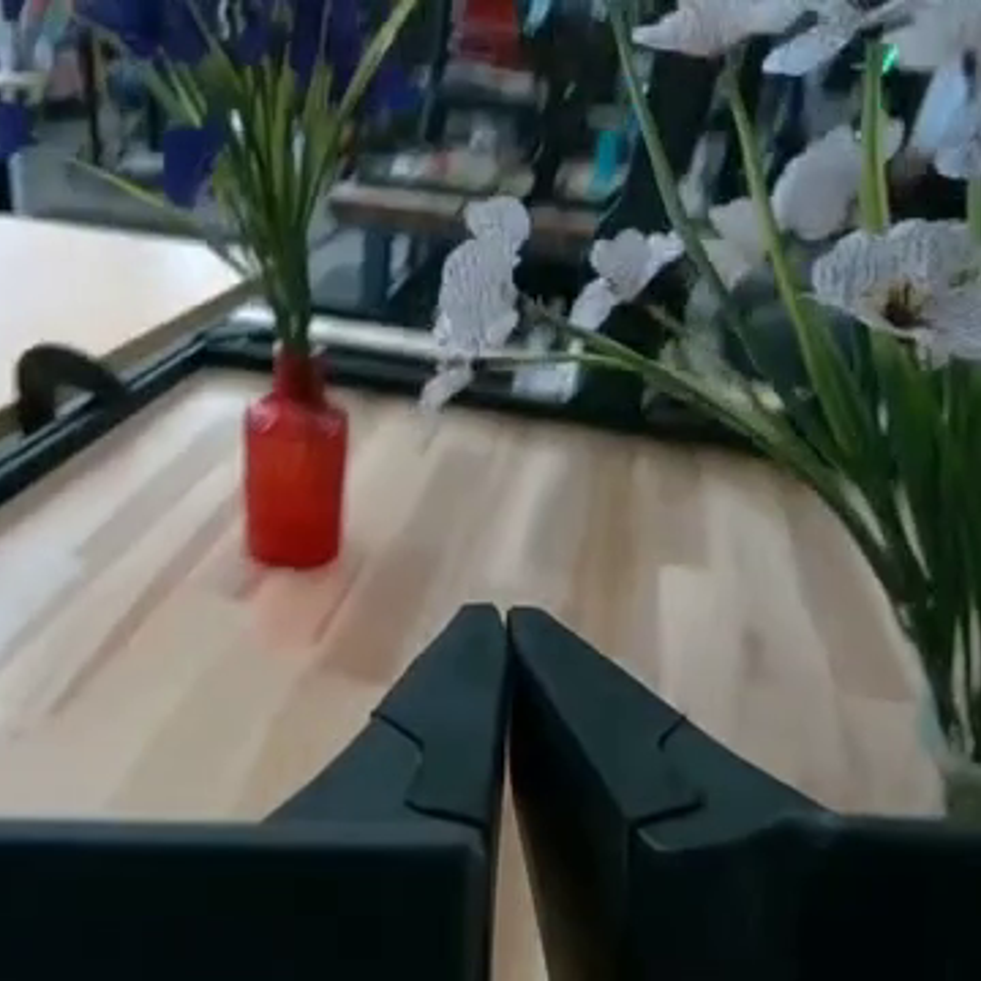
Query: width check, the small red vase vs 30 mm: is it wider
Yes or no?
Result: Yes.
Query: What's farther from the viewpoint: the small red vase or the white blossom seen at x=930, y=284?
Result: The small red vase lies farther out.
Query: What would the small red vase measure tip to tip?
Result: Somewhere around 126 mm.
